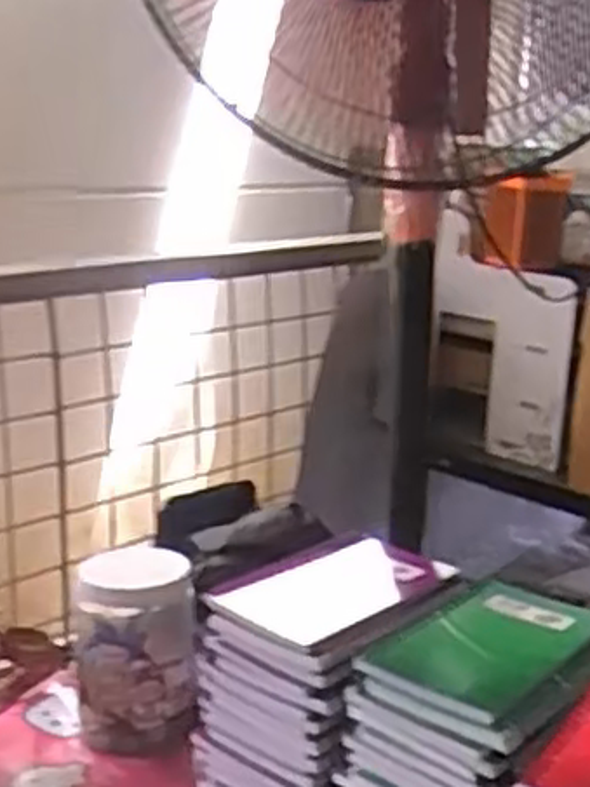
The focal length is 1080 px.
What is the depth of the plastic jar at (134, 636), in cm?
96.2
